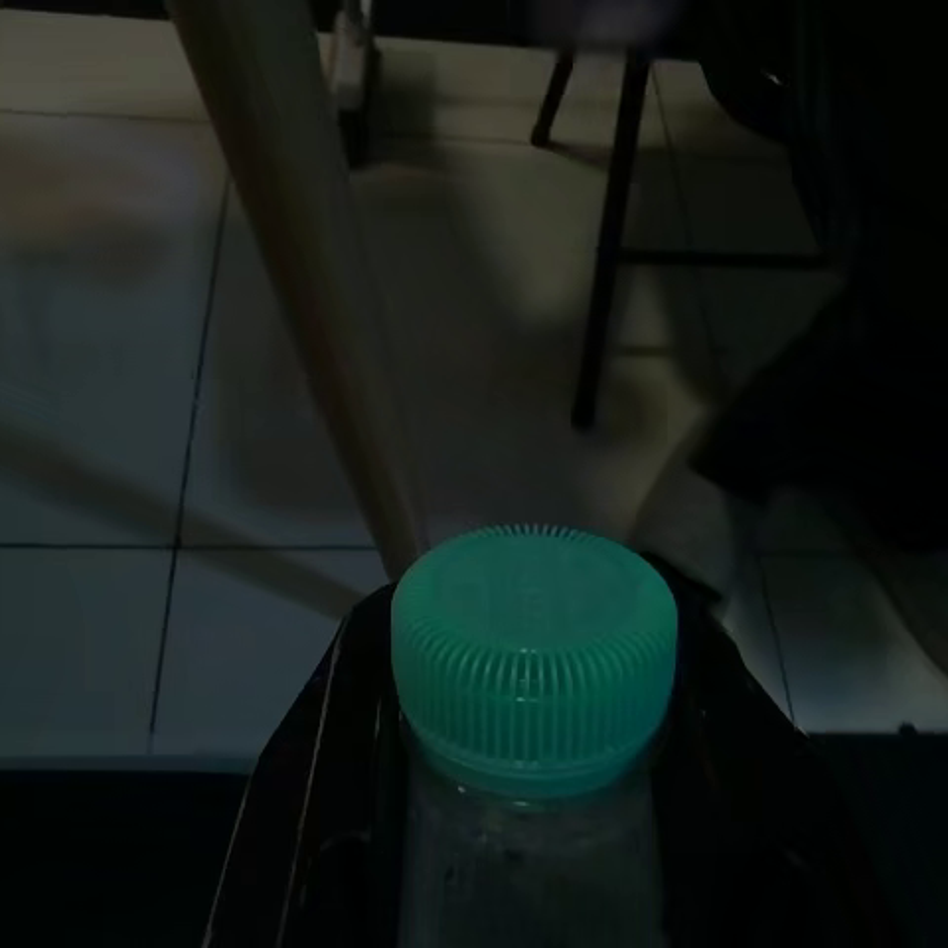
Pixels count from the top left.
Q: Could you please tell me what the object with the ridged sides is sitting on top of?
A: A clear bottle
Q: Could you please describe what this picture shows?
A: In a dimly lit room, a clear bottle with a green ribbed cap is held between dark gripper fingers above a tiled floor, with thin dark furniture legs and a slanted pole behind it.
Q: How wide does the hand have to open to take the green ribbed cap near column 536, row 652, in cm?
A: 2.5
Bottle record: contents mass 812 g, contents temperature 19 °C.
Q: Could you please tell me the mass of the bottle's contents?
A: 812 g
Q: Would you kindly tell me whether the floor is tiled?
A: Yes, the floor is covered with tiles.
